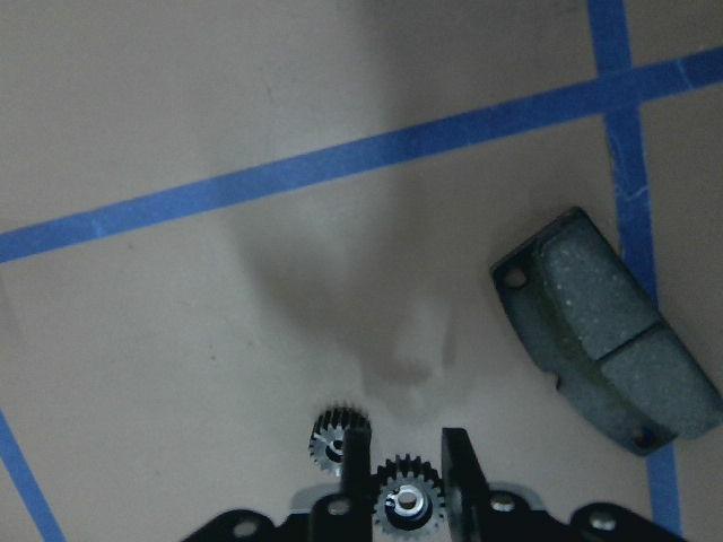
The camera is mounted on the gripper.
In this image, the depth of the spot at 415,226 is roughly 0.166 metres.
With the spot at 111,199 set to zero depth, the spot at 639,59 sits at -0.023 metres.
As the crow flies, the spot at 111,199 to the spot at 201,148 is 0.036 metres.
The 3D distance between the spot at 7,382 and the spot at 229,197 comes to 0.119 metres.
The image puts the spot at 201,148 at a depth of 0.164 metres.
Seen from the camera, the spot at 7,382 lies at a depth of 0.200 metres.
